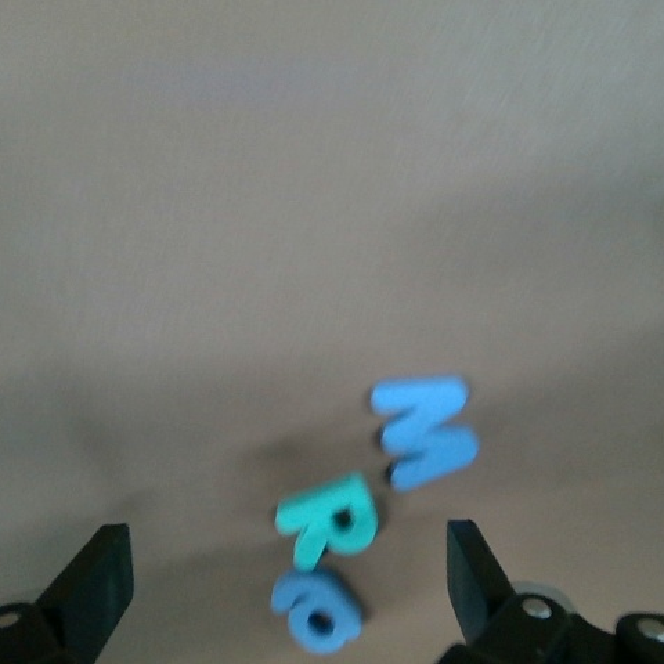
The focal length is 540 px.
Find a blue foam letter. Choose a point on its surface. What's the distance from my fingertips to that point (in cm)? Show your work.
Where the fingertips would meet: at (290, 529), depth ≈ 16.4 cm
Blue foam letter: at (430, 450), depth ≈ 18.7 cm
Ahead = object depth - fingertip depth = 18.7 - 16.4 = 2.3 cm
Right of the fingertips ≈ 4.8 cm
Down from the fingertips ≈ -1.9 cm
Straight-line distance = √(ahead² + right² + down²) = √(2.3² + 4.8² + (-1.9)²) = 5.7 cm
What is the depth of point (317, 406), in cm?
19.3
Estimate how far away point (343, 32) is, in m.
0.172
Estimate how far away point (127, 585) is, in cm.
14.7
